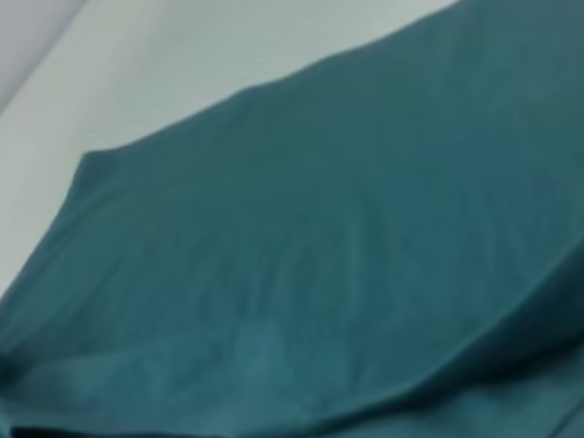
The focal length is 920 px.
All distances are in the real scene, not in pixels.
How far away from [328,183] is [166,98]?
305mm

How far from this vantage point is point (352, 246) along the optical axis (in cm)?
43.8

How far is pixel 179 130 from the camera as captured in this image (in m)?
0.689

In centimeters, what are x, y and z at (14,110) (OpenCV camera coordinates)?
(-32.5, -12.7, 106.6)

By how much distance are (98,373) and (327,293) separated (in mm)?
146

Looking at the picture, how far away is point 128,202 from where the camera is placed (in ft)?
2.126

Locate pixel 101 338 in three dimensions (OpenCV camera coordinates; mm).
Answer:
(-110, 69, 528)

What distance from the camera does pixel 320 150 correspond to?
1.731 ft

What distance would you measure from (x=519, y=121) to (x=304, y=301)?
0.128 m

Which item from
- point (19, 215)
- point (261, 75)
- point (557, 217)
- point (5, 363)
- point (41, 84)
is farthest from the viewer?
point (41, 84)

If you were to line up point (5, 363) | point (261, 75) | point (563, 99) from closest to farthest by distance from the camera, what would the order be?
point (563, 99) → point (5, 363) → point (261, 75)

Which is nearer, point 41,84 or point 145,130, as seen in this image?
point 145,130

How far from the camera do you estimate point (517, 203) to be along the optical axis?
0.388m

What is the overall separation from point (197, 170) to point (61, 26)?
66.3cm

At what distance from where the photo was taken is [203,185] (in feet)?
1.944

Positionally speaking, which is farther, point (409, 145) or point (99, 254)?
point (99, 254)

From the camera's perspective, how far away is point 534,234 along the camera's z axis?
36.8 centimetres

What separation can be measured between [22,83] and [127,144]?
1.503 feet

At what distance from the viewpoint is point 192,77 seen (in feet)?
2.490

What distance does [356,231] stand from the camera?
0.444 metres

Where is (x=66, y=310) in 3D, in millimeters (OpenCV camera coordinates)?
(-144, 59, 583)

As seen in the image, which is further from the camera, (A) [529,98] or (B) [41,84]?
(B) [41,84]

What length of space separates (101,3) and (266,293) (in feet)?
2.669
